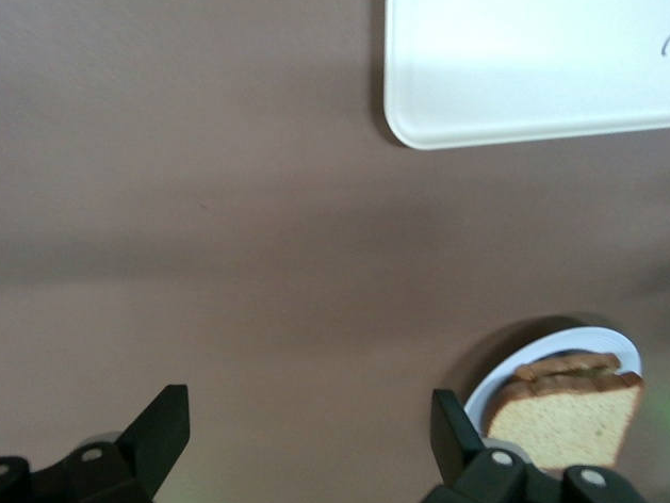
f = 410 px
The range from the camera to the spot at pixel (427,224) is 350 mm.
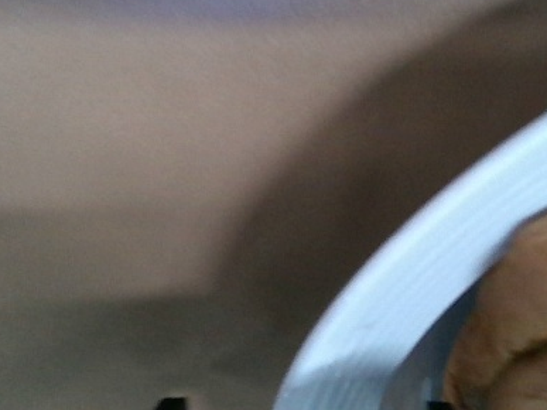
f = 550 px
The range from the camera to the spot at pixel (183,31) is 97 mm.
